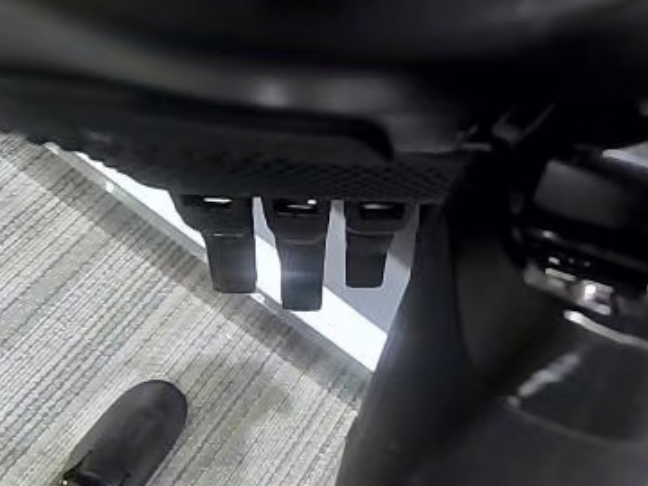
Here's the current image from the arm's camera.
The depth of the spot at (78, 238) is 56.2 centimeters.
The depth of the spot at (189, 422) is 52.4 centimeters.
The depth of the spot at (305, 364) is 57.5 centimeters.
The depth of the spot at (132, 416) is 49.2 centimeters.
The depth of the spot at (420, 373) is 6.2 centimeters.
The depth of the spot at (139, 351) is 53.6 centimeters.
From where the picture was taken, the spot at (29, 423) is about 49.1 centimeters away.
